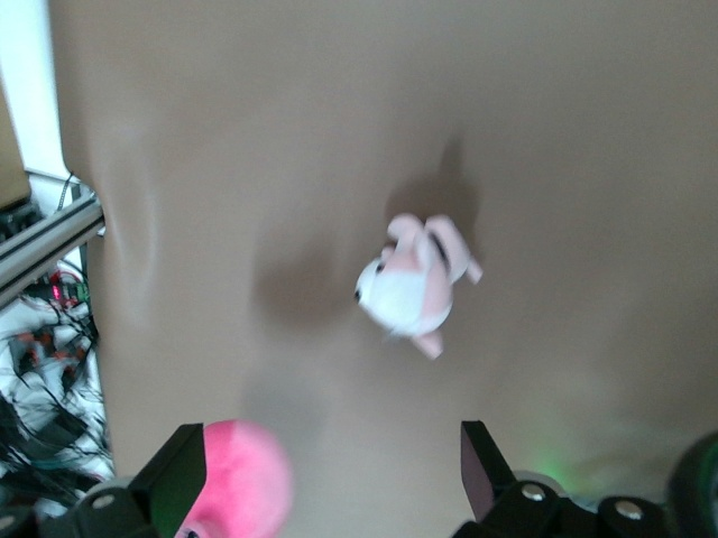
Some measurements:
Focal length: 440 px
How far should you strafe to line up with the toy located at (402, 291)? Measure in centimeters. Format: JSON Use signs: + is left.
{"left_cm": -6.0}
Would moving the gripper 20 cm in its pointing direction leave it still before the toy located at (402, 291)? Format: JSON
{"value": true}
